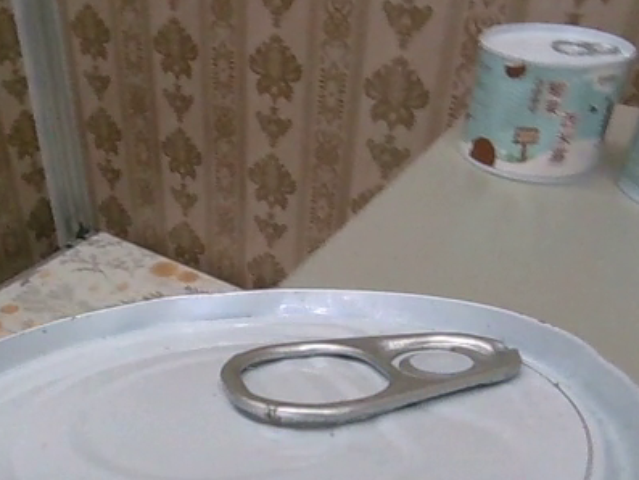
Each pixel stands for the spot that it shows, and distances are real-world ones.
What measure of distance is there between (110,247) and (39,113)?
0.701ft

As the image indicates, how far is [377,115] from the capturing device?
0.663 metres

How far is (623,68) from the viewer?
0.330 m

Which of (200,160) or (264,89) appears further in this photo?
(200,160)

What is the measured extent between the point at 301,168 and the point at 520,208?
436 mm

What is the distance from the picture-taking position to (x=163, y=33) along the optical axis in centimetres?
75.4

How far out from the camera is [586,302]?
260mm

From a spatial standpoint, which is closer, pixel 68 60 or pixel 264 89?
pixel 264 89

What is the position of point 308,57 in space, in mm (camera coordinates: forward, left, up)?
(674, 13, 189)

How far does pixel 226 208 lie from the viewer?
825mm

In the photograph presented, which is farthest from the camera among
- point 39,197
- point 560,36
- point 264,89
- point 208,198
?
point 39,197

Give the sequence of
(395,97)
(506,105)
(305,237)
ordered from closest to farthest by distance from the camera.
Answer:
(506,105) → (395,97) → (305,237)

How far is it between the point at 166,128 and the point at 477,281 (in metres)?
0.632

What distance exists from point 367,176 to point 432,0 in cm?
18.7

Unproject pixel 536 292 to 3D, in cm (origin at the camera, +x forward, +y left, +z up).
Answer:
(26.3, -8.7, -2.2)

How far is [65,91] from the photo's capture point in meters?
0.873

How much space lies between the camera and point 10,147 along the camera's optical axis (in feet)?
2.799

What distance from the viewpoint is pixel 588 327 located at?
0.245m

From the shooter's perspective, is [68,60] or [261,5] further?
[68,60]

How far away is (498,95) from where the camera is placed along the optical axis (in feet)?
1.114

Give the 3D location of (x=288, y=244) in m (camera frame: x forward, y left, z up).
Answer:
(0.798, 0.040, -0.006)

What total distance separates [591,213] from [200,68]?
540mm

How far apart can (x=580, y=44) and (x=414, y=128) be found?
0.998ft
